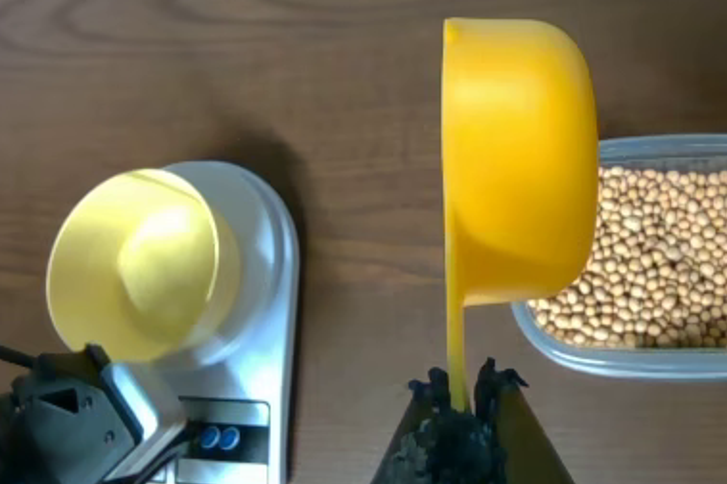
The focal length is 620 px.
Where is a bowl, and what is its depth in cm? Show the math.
Pixel: (139, 264)
Opposite edges: (46, 266), (238, 266)
Span in the image = 238 − 46 = 192 px
Physical span ≈ 11.9 cm
Depth = focal length × physical span ÷ span in the image = 620 × 11.9 ÷ 192 = 38.4 cm
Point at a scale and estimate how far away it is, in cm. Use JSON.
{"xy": [265, 325], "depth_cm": 39.9}
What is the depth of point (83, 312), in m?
0.383
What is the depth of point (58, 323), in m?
0.366
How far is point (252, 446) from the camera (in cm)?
38.7
